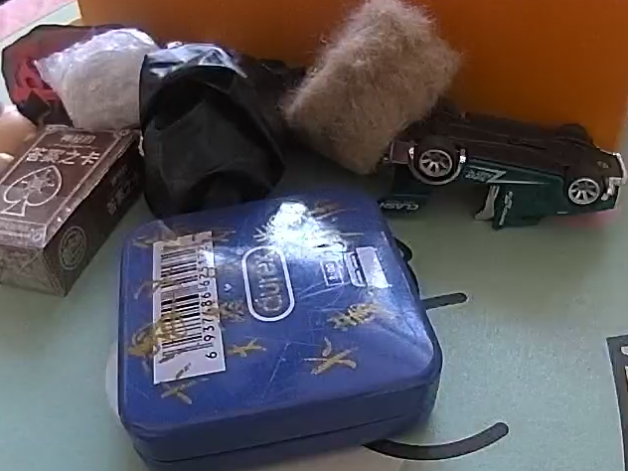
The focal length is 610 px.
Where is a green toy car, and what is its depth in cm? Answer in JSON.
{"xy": [542, 174], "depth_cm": 16.8}
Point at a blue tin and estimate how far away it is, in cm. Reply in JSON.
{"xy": [276, 331], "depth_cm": 12.7}
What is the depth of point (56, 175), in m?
0.168
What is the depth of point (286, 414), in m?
0.116
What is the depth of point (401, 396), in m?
0.122
